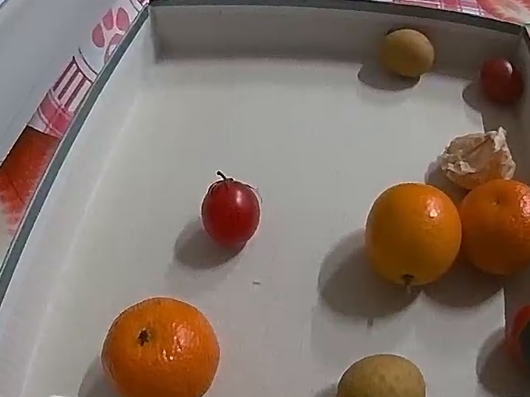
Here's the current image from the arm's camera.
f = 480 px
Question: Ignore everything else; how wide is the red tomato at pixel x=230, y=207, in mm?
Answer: 23 millimeters

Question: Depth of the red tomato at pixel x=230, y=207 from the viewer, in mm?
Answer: 174 millimeters

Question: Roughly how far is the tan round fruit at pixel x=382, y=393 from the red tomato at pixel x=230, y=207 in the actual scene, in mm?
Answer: 86 millimeters

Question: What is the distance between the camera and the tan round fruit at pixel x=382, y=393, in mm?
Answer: 135 millimeters

